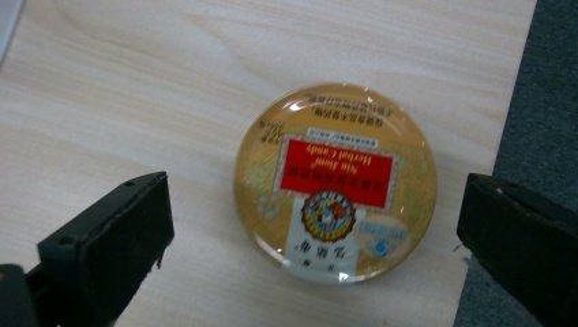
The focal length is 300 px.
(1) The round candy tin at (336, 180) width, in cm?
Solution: 6.9cm
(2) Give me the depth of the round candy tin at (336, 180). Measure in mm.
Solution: 101mm from the camera.
